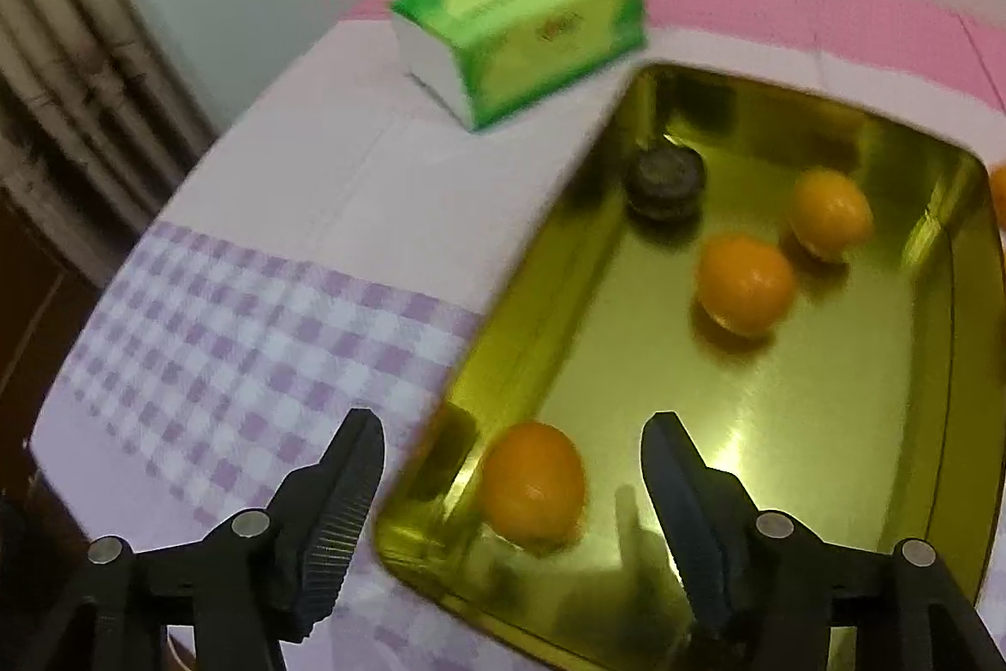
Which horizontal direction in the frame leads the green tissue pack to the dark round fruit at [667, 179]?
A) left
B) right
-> B) right
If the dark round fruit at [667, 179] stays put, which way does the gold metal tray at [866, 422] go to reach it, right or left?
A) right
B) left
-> B) left
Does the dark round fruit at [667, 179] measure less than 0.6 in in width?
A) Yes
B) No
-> B) No
